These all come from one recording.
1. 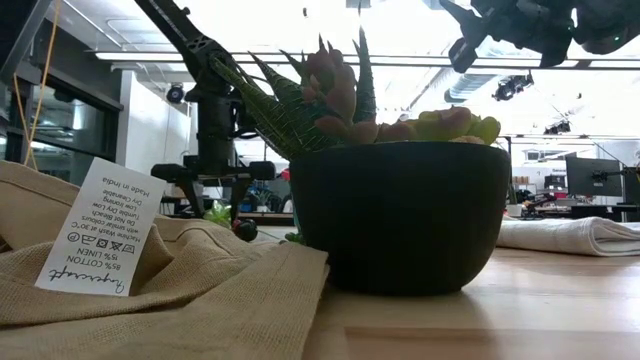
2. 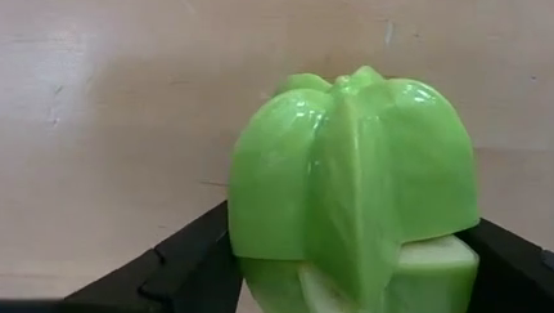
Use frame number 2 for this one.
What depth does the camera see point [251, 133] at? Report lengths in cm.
The depth is 8.4 cm.

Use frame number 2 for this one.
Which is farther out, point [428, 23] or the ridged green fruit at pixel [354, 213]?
Looks like point [428, 23].

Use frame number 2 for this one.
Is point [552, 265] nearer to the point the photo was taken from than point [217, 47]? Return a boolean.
true

